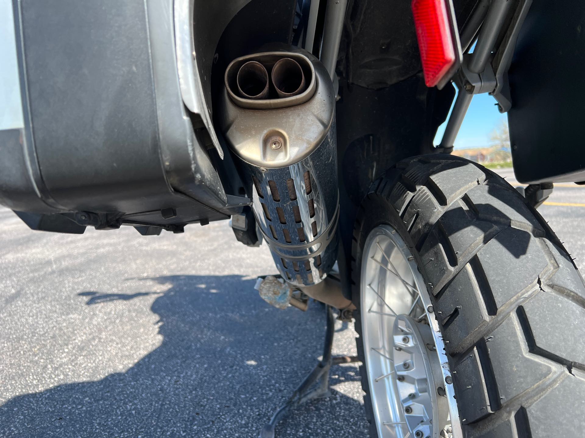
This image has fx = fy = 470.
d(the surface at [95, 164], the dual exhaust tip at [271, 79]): 21.8 cm
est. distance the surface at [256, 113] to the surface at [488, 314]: 35.1 cm
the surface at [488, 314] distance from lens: 53.0 cm
